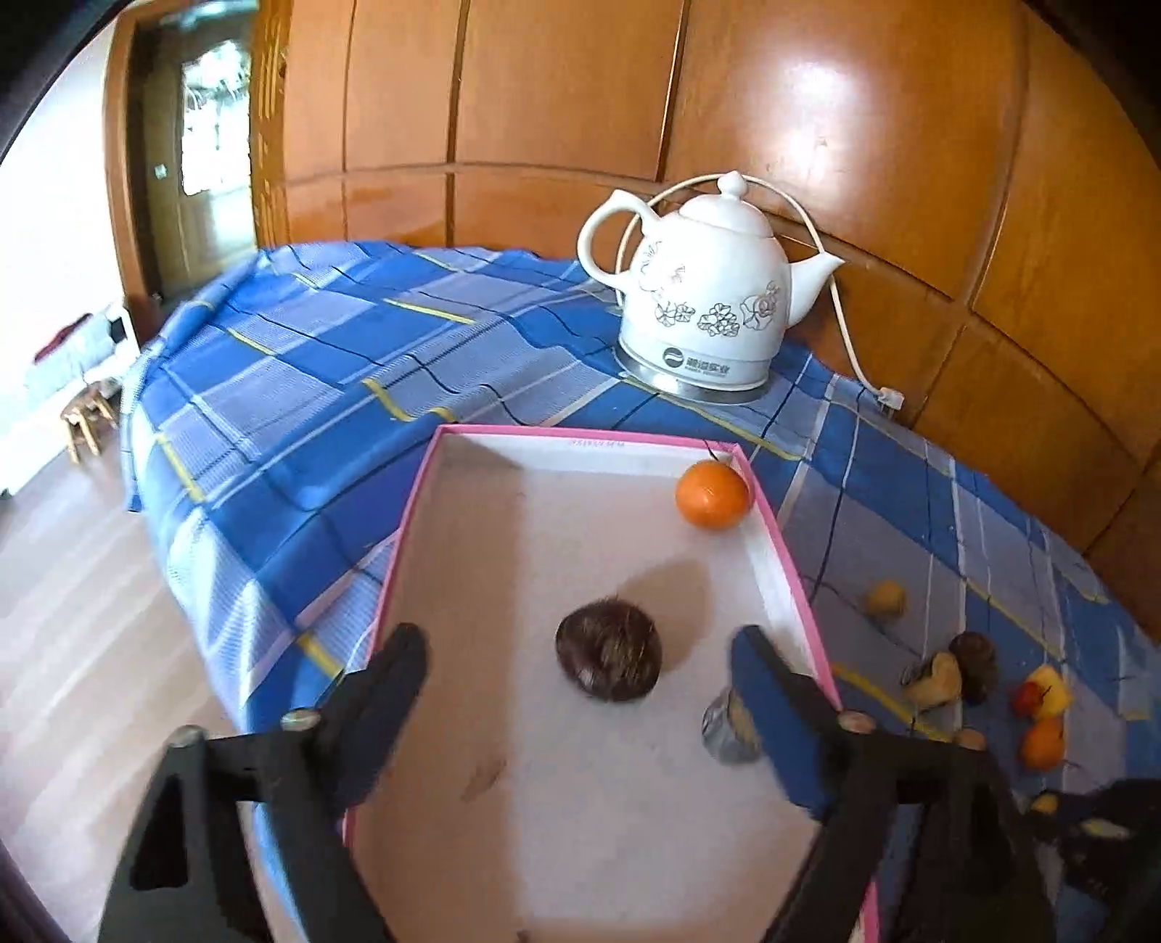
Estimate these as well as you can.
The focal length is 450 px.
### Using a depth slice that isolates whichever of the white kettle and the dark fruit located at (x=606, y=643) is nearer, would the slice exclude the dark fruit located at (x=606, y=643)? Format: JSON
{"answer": "no"}

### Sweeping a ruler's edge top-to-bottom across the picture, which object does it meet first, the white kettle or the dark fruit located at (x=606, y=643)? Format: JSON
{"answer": "the white kettle"}

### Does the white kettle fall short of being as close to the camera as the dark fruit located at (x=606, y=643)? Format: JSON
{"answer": "yes"}

